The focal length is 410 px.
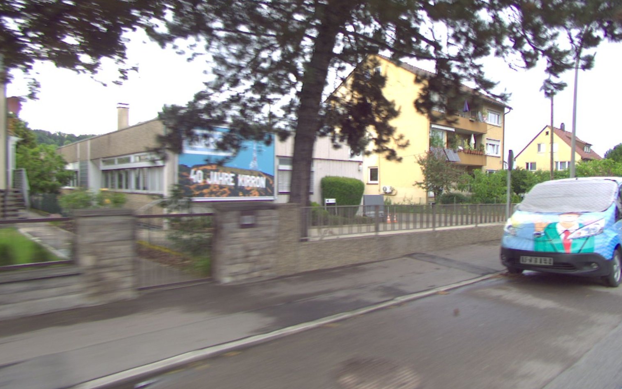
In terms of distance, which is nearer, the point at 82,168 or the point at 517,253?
the point at 517,253

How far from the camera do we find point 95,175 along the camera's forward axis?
85.5ft

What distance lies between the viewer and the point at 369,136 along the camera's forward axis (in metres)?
12.5

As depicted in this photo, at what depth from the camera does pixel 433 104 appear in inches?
413

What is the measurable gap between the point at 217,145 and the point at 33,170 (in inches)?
962

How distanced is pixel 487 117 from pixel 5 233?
33.3 m

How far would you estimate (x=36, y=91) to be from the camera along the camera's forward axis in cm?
987

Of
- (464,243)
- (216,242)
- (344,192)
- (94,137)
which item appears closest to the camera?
(216,242)

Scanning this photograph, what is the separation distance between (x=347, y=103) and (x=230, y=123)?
3358mm

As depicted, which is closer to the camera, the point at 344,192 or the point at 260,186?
the point at 260,186

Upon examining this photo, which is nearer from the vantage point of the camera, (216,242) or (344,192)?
(216,242)

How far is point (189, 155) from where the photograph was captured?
678 inches

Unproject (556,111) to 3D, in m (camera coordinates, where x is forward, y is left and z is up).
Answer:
(22.08, -13.04, 4.27)

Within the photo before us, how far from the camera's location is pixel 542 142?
6418 centimetres

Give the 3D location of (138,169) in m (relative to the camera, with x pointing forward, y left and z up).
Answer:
(19.91, 8.51, 1.17)

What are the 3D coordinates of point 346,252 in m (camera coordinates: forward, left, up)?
(7.85, -0.67, -1.06)

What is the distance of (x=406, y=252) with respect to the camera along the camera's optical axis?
9.15 meters

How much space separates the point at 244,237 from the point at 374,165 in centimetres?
2815

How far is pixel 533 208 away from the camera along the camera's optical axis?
7814mm

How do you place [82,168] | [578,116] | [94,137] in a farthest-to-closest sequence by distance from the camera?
[82,168] → [94,137] → [578,116]

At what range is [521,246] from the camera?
7.14 meters

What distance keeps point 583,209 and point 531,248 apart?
121cm

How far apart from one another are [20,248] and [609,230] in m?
11.7
